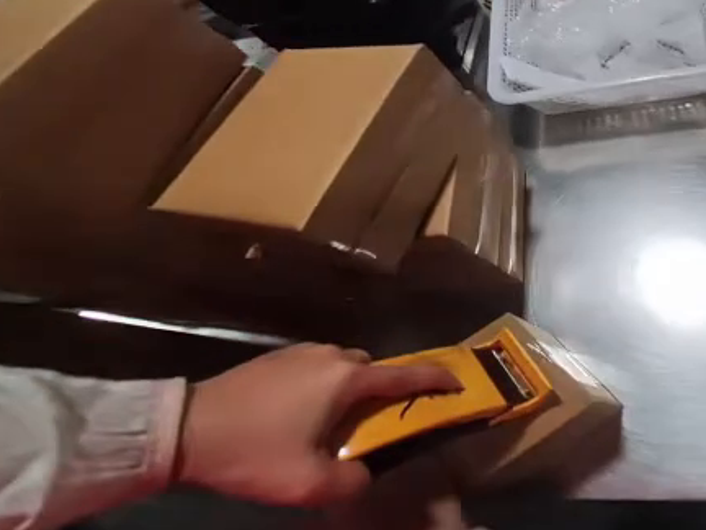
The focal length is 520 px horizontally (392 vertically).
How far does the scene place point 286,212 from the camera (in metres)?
0.335

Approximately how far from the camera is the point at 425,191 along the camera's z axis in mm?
408

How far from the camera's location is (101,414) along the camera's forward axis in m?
0.288

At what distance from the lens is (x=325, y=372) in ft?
1.007

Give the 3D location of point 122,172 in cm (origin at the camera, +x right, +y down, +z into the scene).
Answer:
(-16.2, -9.5, 45.1)

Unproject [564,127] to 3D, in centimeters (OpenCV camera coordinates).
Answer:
(28.0, -24.6, 65.5)

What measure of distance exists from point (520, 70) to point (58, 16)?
0.439m

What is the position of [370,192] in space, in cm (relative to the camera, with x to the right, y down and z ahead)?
(1.0, -6.7, 38.1)

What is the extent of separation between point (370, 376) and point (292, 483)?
6.3 cm

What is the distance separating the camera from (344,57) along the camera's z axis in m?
0.397

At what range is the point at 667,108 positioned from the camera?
21.85 inches

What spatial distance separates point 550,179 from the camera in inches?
24.70

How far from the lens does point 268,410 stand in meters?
0.298

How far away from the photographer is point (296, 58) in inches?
16.91
